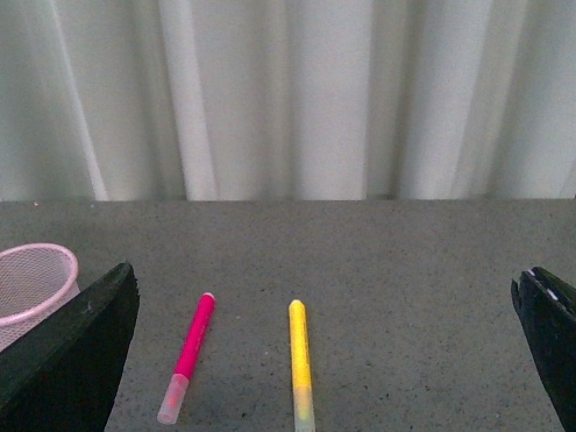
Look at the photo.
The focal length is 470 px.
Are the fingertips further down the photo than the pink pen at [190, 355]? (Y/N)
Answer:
N.
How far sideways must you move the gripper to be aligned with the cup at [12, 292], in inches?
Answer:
For the fingers to line up with the cup at [12, 292], the hand should shift 9.1 inches to the left.
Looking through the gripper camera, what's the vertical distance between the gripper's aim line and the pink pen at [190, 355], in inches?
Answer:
Looking through the wrist camera, the vertical separation between the gripper's forward line and the pink pen at [190, 355] is 10.7 inches down.
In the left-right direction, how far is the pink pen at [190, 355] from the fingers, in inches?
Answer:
The side offset from the fingertips to the pink pen at [190, 355] works out to 3.5 inches to the left.
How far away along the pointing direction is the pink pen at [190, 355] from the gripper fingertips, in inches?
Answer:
The axial distance from the jaws to the pink pen at [190, 355] is 7.7 inches.
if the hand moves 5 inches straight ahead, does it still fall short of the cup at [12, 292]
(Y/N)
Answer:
Y
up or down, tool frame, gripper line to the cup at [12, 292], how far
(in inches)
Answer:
Looking through the wrist camera, the vertical separation between the gripper's forward line and the cup at [12, 292] is 8.0 inches down.
